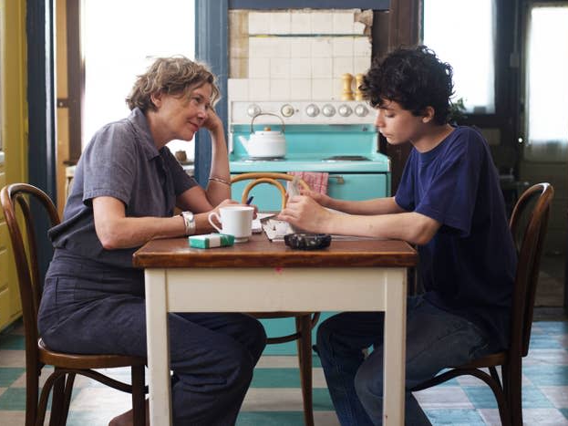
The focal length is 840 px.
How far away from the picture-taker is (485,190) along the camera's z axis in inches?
83.5

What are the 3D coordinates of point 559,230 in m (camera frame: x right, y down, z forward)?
(2.26, 0.14, 6.87)

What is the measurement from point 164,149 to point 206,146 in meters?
2.14

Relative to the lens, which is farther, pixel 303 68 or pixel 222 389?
pixel 303 68

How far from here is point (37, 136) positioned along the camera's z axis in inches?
177

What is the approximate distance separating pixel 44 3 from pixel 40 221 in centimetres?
118

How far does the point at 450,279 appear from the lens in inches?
85.5

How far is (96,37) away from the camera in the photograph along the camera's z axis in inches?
261

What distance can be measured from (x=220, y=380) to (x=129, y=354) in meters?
0.24

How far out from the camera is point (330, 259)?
1.79 m

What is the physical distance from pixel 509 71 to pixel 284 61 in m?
2.98

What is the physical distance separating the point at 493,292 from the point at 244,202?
80 centimetres

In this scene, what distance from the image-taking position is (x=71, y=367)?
6.91 ft

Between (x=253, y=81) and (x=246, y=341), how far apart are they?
99.5 inches

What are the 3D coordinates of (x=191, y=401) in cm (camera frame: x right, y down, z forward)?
(-22, 45, 200)

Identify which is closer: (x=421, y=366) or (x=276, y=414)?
(x=421, y=366)

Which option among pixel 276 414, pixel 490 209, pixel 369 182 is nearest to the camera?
pixel 490 209

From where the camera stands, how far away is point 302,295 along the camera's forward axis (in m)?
1.82

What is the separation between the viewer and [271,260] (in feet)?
5.87

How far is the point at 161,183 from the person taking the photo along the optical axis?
2.39 m

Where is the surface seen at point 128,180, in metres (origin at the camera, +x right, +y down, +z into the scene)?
(-0.39, -0.08, 2.11)

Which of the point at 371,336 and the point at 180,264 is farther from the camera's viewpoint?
the point at 371,336

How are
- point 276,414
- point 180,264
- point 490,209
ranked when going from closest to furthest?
point 180,264, point 490,209, point 276,414
